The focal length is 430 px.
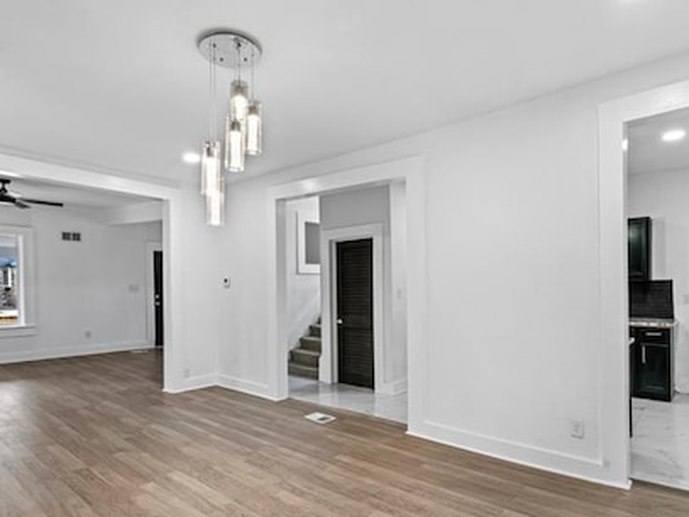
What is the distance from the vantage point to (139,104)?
3.42 m

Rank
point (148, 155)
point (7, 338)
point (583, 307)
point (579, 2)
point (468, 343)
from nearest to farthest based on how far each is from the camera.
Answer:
1. point (579, 2)
2. point (583, 307)
3. point (468, 343)
4. point (148, 155)
5. point (7, 338)

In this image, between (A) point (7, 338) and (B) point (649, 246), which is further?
(A) point (7, 338)

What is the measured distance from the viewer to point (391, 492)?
2.65m

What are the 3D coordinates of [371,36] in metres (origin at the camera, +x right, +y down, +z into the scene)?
(0.15, -1.22, 2.49)

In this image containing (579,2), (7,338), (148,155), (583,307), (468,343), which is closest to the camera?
(579,2)

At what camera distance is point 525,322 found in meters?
3.16

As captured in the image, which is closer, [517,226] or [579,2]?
[579,2]

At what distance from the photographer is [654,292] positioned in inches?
208

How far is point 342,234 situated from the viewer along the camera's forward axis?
5923 millimetres

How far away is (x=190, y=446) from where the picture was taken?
3515 millimetres

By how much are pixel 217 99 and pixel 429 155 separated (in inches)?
70.8

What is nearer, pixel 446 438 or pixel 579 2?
pixel 579 2

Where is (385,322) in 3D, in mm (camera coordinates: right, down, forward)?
(531, 851, 5458)

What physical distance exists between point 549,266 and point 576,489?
4.91 ft

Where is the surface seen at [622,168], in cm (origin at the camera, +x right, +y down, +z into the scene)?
(182, -57, 283)

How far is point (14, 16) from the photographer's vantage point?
2302 millimetres

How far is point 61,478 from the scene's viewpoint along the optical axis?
2.90 meters

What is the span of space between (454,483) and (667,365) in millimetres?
3556

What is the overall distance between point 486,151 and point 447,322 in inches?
56.4

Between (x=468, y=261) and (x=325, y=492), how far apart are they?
2.06 meters

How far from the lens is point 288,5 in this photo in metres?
2.21

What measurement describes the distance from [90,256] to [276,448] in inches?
279
